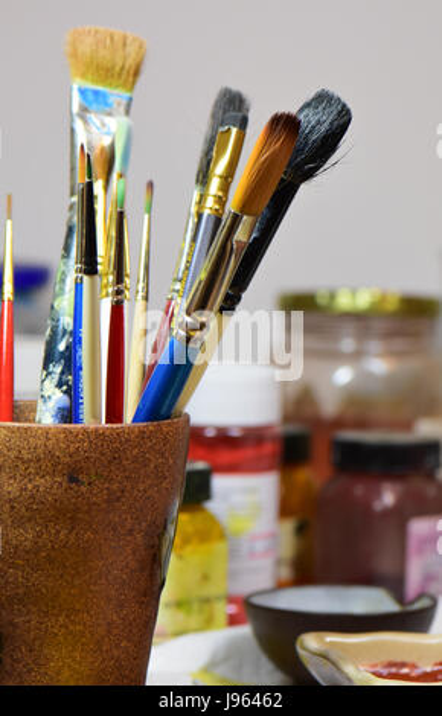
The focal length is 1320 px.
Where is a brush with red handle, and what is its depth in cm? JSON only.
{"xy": [118, 322], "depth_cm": 49.0}
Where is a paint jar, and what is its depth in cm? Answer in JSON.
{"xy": [241, 471], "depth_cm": 75.5}
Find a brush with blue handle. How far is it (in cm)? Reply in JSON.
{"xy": [218, 268], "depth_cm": 47.6}
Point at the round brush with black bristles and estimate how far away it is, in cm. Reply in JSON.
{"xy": [299, 169], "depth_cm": 49.9}
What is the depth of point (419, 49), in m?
1.030
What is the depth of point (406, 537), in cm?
79.9
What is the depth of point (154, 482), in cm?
48.4
